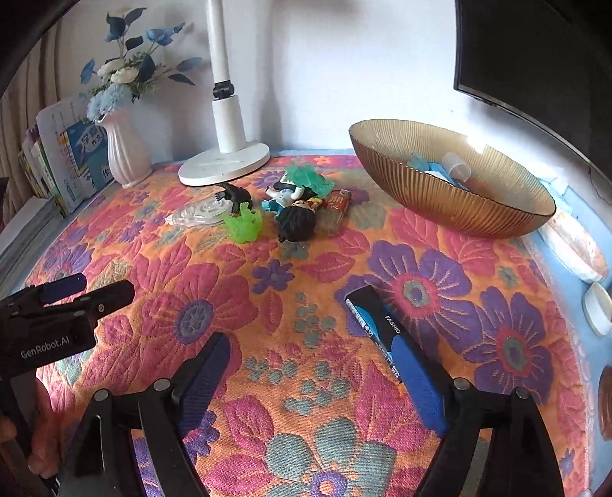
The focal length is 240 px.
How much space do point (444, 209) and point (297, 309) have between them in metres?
0.139

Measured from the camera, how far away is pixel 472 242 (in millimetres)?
203

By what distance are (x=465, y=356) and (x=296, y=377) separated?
11.1 centimetres

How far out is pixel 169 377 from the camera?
4.55 inches

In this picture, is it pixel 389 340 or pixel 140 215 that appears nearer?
pixel 389 340

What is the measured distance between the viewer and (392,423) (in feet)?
0.307

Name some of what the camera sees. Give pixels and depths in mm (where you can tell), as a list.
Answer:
- lighter (337, 212): 229 mm
- white cup (599, 308)
- shell-patterned bowl (441, 197): 158 mm
- ribbed gold bowl (461, 198): 145 mm
- dark screen (538, 56)

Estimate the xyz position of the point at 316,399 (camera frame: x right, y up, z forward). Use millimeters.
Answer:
(6, -80, 108)

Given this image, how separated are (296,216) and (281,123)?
31.4cm

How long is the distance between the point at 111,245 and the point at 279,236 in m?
0.225

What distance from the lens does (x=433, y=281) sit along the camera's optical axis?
6.60 inches

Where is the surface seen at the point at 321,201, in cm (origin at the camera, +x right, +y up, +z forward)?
(1.6, 4.7, 23.4)

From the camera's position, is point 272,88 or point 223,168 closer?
point 223,168

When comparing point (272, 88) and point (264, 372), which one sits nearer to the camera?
point (264, 372)

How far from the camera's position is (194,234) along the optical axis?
0.225 metres

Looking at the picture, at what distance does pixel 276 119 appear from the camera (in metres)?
0.411

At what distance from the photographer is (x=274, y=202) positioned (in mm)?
228

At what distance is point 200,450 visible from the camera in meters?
0.083
